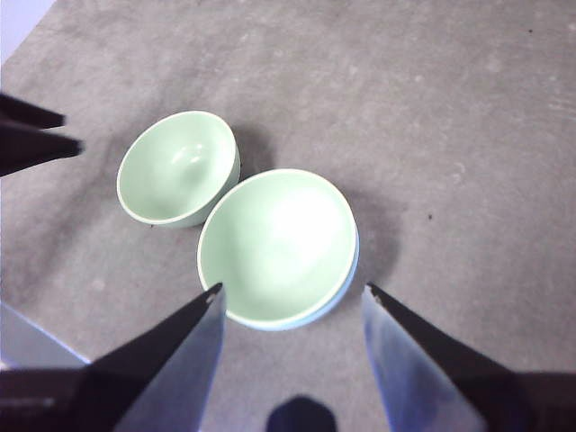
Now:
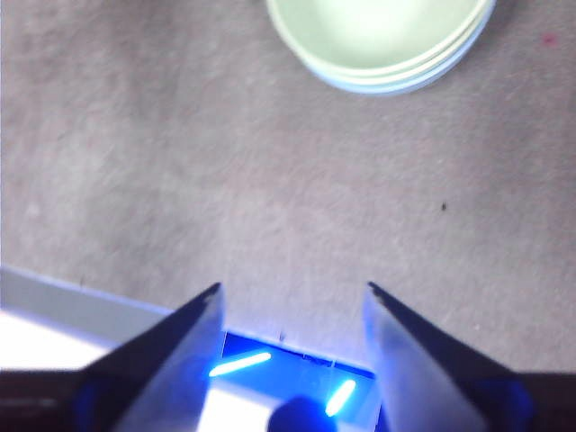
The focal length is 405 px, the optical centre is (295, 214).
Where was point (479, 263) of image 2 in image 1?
out of view
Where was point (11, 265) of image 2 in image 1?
[52, 333]
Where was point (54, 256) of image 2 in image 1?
[102, 338]
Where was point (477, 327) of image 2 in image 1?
out of view
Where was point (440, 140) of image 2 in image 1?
[528, 342]
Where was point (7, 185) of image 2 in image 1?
[81, 254]
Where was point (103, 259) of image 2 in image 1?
hidden
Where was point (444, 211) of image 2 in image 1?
hidden
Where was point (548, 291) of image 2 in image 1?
out of view
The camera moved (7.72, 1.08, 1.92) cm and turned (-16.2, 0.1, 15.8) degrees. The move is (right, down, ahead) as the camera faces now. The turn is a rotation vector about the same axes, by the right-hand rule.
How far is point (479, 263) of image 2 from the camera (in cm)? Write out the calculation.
Match in image 1: out of view, so can't triangulate
Estimated depth ~ 28.2 cm
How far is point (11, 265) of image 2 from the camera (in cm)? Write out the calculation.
Match in image 1: (52, 333)
Lens distortion: small
With the camera's turn undone = (52, 333) rotated by (16.2, -0.1, -15.8) degrees = (90, 274)
Shift in x = 90 - 11 = 79 px
Pixels from centre = 90 - 295 = -205 px
Depth = (focal length * move right - pixels from centre * move ahead) / shift = (405 * 7.72 - (-205) * 1.92) / 79 = (3126.6 - (-393.6)) / 79 = 3520.2 / 79 = 44.6 cm
